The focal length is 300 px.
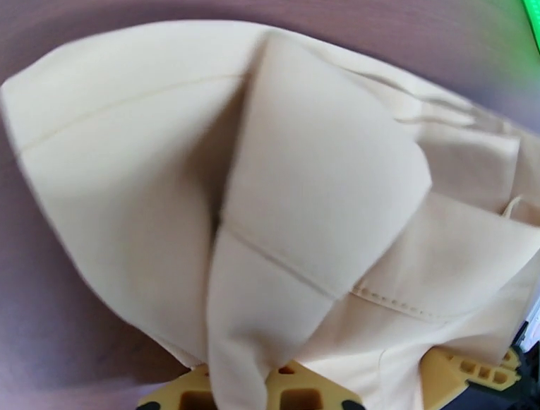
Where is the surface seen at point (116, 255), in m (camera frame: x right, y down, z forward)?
(-0.039, 0.013, 0.068)

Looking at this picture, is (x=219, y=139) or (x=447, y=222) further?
(x=447, y=222)

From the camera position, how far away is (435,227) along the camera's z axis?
11.0 cm

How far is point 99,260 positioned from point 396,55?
0.118 meters

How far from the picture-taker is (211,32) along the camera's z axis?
2.51 inches

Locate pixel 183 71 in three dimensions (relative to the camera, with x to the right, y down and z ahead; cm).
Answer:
(-2.1, -3.2, 6.4)

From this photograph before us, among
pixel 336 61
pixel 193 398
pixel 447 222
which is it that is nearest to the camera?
pixel 193 398

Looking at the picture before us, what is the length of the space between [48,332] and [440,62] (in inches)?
7.16

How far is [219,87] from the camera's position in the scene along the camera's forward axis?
0.069 metres

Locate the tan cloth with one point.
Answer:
(268, 205)

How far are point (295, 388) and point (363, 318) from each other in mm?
47

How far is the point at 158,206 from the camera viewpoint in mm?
69

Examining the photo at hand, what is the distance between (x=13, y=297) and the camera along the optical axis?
5.9cm

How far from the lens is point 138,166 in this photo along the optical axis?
0.065 meters

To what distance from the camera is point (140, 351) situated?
3.11 inches

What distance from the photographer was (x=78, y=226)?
63 millimetres

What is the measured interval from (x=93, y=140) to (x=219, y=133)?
31 millimetres

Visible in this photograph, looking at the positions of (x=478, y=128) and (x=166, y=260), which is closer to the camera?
(x=166, y=260)
